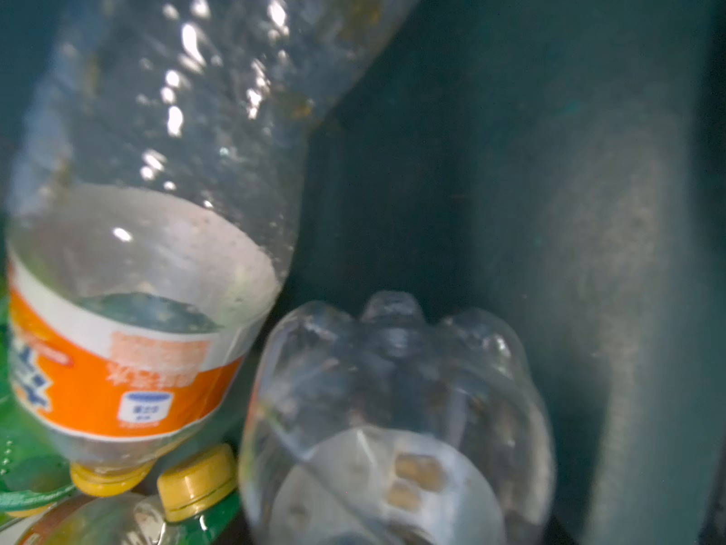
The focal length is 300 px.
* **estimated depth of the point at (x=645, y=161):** 7 centimetres
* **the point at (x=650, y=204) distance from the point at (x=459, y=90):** 5 centimetres
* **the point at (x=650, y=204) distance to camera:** 7 centimetres
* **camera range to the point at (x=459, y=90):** 8 centimetres
